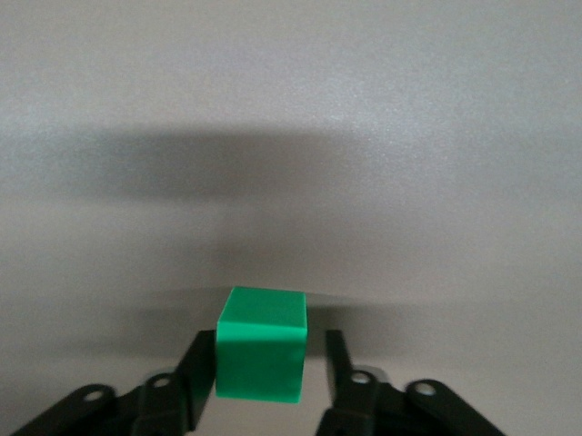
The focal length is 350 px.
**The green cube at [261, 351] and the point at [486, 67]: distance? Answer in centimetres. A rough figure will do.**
14

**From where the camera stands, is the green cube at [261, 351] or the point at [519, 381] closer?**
green cube at [261, 351]

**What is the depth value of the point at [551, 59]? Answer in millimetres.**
140

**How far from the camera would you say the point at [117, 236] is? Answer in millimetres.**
158

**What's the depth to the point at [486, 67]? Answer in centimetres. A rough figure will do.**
14

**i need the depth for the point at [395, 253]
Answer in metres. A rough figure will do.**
0.16

